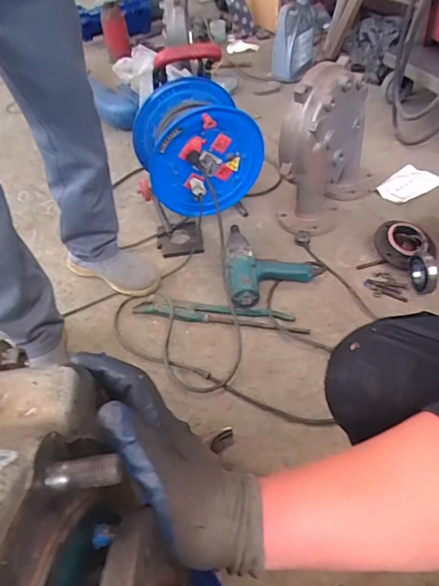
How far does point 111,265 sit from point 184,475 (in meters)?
0.881

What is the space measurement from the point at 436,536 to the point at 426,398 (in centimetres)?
13.1

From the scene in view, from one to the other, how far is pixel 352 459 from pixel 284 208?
1049 millimetres

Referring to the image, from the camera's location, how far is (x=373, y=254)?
3.732 feet

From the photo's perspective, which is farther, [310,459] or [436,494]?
[310,459]

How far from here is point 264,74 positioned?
2.019m

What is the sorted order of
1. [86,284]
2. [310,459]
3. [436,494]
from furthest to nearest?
[86,284] > [310,459] > [436,494]

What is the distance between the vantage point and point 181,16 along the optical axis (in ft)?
5.547

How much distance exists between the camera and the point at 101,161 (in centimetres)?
92.9

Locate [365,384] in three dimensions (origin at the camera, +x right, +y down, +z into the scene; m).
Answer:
(0.144, 0.090, 0.440)

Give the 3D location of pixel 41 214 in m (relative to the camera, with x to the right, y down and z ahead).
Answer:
(-0.564, -0.249, 1.404)

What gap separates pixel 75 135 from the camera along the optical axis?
2.884ft

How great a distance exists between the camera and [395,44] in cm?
221.0

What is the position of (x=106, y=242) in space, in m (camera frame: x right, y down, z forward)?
(-0.277, -0.124, 1.091)

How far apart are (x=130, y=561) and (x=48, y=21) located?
79.0 centimetres

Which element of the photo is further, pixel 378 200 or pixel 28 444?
pixel 378 200

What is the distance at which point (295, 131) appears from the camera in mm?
1073

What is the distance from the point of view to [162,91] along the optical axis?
1.130m

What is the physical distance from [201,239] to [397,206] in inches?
22.76

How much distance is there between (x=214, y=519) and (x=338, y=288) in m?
0.868

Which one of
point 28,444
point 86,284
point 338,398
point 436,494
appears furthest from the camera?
point 86,284

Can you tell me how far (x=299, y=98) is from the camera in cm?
110.5
